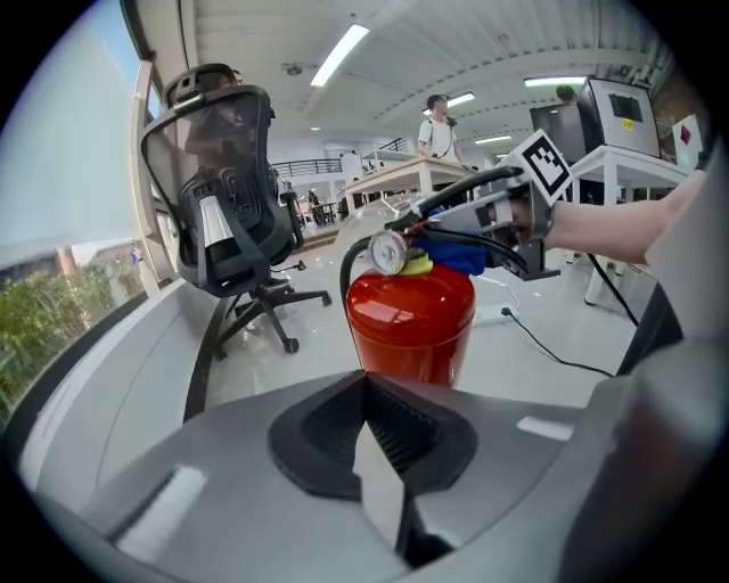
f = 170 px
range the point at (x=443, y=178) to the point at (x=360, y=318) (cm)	167.2
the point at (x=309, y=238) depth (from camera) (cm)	313.0
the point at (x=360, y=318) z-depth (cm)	14.6
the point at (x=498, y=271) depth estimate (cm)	98.7
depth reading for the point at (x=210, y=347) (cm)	68.4
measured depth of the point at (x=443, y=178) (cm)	128.1
